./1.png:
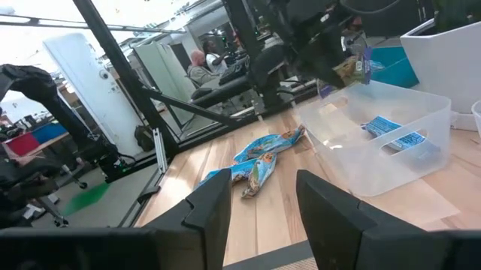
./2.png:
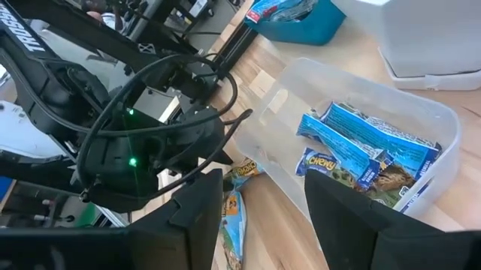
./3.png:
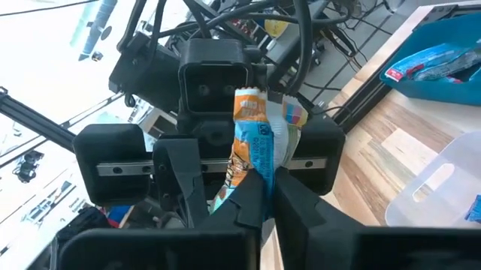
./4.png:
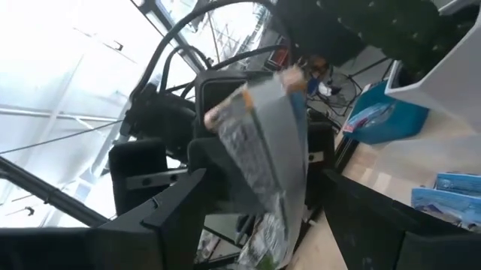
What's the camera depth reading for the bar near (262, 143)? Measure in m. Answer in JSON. {"answer_m": 0.103}
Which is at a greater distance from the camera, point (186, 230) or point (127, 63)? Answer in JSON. {"answer": "point (127, 63)"}
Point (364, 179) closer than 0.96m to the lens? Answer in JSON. {"answer": true}
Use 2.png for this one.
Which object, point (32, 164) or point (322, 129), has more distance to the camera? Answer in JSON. {"answer": "point (32, 164)"}
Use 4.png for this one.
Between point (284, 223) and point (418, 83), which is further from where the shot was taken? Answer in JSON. {"answer": "point (418, 83)"}
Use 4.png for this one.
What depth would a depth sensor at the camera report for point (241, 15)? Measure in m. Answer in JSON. {"answer_m": 3.787}
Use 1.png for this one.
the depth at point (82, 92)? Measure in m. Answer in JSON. {"answer_m": 3.431}
